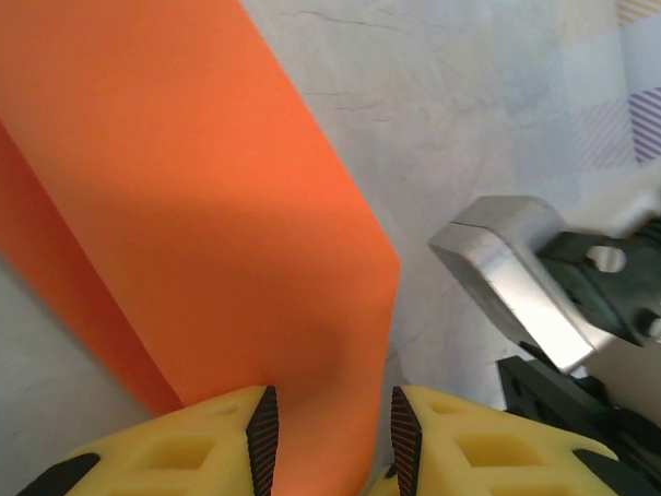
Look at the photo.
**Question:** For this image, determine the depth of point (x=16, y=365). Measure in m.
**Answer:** Roughly 0.078 metres from the viewpoint.

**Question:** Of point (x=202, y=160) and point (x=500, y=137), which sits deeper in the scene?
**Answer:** Point (x=500, y=137) is further away.

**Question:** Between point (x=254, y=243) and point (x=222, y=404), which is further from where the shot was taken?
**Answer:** Farther: point (x=254, y=243)

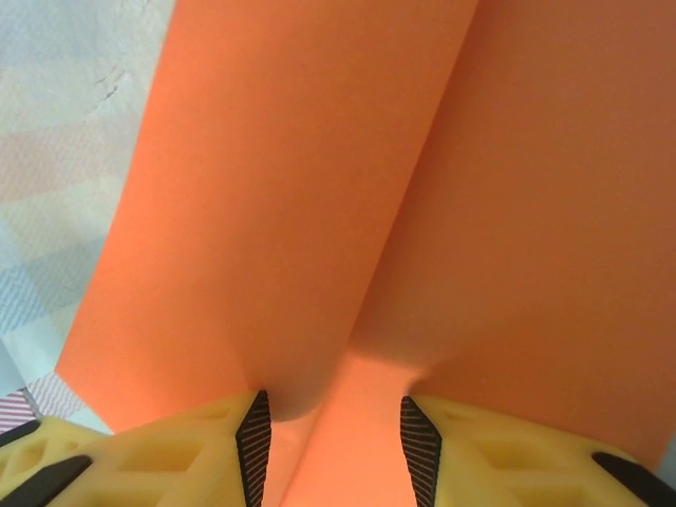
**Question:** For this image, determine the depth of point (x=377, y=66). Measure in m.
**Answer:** Roughly 0.068 metres from the viewpoint.

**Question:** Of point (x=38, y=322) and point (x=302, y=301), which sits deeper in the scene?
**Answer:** Point (x=38, y=322) is further away.

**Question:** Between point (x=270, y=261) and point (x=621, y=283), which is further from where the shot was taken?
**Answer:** Farther: point (x=270, y=261)

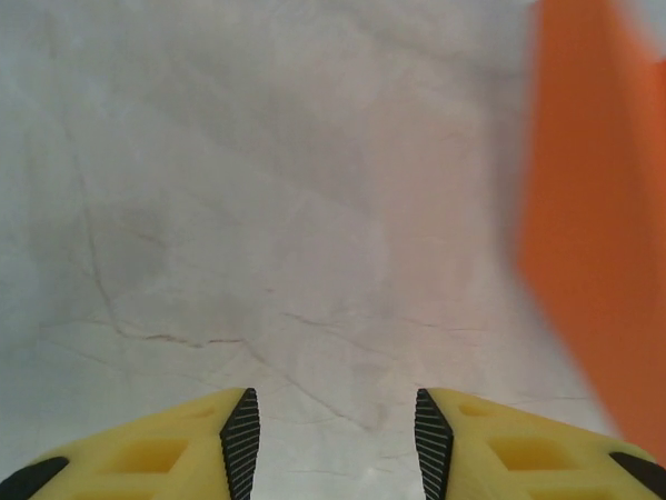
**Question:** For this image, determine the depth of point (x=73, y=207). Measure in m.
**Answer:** Roughly 0.114 metres from the viewpoint.

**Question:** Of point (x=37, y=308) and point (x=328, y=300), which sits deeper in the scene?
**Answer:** Point (x=328, y=300) is further away.

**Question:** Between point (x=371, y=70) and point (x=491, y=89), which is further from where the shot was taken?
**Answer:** Farther: point (x=491, y=89)

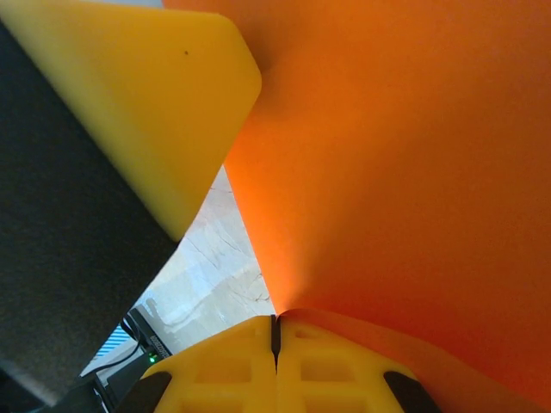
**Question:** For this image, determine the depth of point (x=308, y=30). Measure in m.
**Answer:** Roughly 0.062 metres from the viewpoint.

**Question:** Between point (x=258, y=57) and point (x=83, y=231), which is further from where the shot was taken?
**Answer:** Farther: point (x=258, y=57)

